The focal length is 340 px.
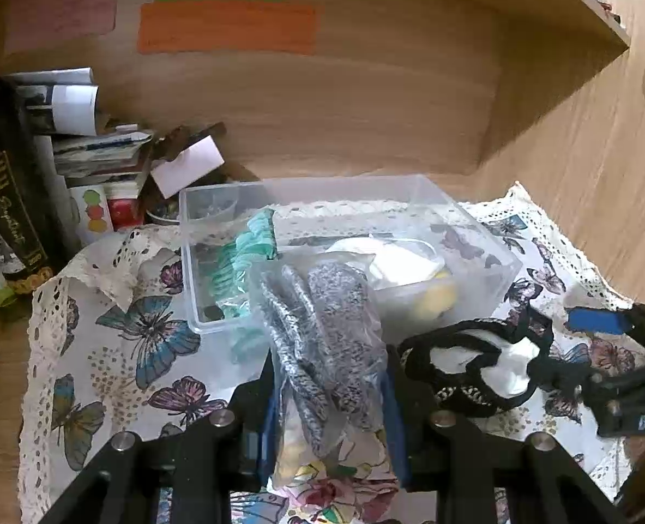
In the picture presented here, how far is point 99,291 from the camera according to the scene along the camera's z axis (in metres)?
0.239

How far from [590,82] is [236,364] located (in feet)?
1.694

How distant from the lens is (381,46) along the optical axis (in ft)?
1.182

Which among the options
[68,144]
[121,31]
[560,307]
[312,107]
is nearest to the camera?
[68,144]

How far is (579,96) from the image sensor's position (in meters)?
0.311

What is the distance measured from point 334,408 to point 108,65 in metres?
0.391

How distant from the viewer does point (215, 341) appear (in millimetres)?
174

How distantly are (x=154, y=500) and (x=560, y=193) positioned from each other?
51.9 cm

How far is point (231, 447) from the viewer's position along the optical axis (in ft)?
0.221

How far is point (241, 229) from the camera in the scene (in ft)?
1.086

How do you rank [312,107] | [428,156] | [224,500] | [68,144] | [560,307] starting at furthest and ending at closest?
[428,156]
[312,107]
[560,307]
[68,144]
[224,500]

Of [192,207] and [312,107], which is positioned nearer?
[192,207]

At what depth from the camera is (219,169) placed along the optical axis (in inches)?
15.48

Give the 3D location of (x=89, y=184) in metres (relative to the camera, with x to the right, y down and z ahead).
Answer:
(-0.201, -0.068, 0.233)

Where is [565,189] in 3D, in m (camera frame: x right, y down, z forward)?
(0.338, -0.104, 0.371)

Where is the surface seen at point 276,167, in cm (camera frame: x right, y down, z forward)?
(-6.0, -12.2, 42.0)

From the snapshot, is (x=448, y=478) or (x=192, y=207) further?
(x=192, y=207)

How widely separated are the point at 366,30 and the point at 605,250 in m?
0.416

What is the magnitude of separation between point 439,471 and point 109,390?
219mm

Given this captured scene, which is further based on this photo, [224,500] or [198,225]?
[198,225]

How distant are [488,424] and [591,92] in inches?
16.79

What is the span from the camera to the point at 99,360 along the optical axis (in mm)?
201

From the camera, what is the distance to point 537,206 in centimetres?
42.1
